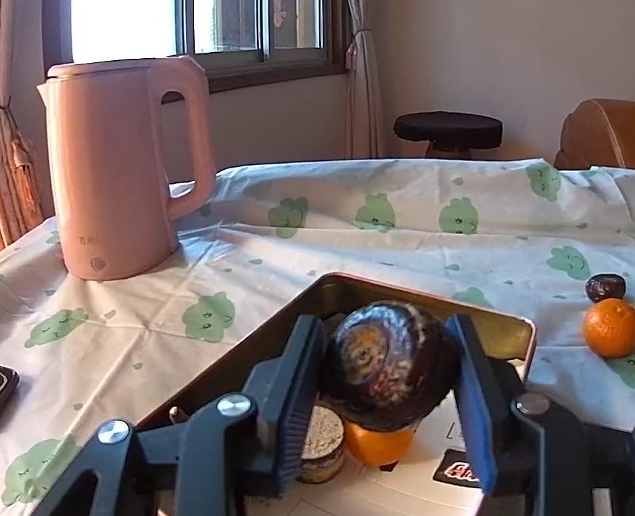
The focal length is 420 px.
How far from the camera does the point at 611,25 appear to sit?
5.450ft

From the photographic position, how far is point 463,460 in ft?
0.624

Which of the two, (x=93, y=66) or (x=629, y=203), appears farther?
(x=629, y=203)

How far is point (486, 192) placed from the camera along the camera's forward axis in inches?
17.34

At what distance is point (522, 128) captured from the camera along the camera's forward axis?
221.1 cm

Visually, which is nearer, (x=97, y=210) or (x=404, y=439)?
(x=404, y=439)

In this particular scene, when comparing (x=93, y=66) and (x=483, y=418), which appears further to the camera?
(x=93, y=66)

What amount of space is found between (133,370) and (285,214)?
0.248 meters

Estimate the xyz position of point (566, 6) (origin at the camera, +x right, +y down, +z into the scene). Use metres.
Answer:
(1.406, -1.465, 1.752)

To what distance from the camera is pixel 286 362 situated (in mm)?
97

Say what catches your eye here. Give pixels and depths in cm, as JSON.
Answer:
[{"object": "dark round fruit", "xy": [389, 368], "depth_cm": 9.7}, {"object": "tin box", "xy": [504, 324], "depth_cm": 23.3}, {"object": "small orange", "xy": [613, 328], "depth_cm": 22.8}]

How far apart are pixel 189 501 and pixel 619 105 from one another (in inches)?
68.40

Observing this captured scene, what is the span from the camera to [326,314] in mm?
303

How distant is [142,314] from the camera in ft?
1.102

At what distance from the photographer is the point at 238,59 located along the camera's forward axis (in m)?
1.603

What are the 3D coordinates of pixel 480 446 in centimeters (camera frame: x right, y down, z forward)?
(3.1, 3.9, 7.2)

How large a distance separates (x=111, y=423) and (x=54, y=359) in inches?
10.68

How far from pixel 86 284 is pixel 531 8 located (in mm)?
2561
